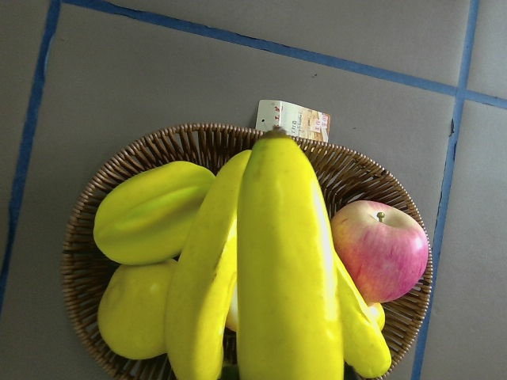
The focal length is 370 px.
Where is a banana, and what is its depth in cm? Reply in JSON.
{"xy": [289, 332], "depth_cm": 11.2}
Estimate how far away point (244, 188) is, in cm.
13.1
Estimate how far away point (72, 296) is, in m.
0.28
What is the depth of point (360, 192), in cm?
34.4
